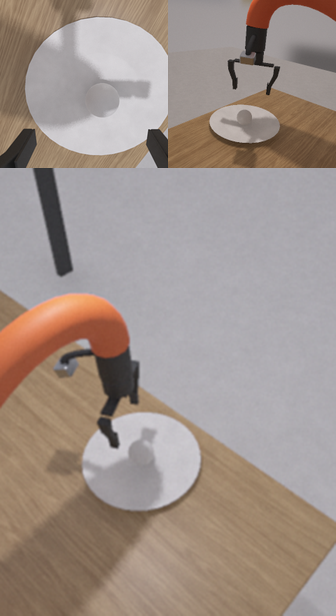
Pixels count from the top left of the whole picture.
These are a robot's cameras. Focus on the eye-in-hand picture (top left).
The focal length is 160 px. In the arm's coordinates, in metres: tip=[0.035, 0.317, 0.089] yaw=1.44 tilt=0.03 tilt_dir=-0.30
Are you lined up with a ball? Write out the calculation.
Ball: at (102, 100)
Spot straight below the gripper: (91, 92)
Gap right in the picture ≈ 0.017 m
Gap up in the picture ≈ -0.007 m
Picture right, in the arm's axes = (cos(yaw), sin(yaw)) = (cos(1.44), sin(1.44)) = (0.130, 0.991)
Picture up, in the arm's axes = (-sin(yaw), cos(yaw)) = (-0.991, 0.130)
Move = gap right × picture right + gap up × picture up = 0.017 × (0.130, 0.991) + (-0.007) × (-0.991, 0.130) = (0.009, 0.016) m
Goal = tip + move = (0.035, 0.317) + (0.009, 0.016) = (0.044, 0.333) m
Length of the move = √(0.009² + 0.016²) = 0.018 m
Lined up (within 0.02 m)? 0.018 < 0.02, so yes
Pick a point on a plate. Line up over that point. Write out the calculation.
Plate: at (91, 64)
Spot straight below the gripper: (91, 92)
Gap right in the picture ≈ 0.000 m
Gap up in the picture ≈ 0.034 m
Picture right, in the arm's axes = (cos(yaw), sin(yaw)) = (cos(1.44), sin(1.44)) = (0.130, 0.991)
Picture up, in the arm's axes = (-sin(yaw), cos(yaw)) = (-0.991, 0.130)
Move = gap right × picture right + gap up × picture up = 0.000 × (0.130, 0.991) + 0.034 × (-0.991, 0.130) = (-0.034, 0.004) m
Goal = tip + move = (0.035, 0.317) + (-0.034, 0.004) = (0.001, 0.321) m
Length of the move = √((-0.034)² + 0.004²) = 0.034 m
Lined up to begin with (within 0.02 m)? 0.034 ≥ 0.02, so no
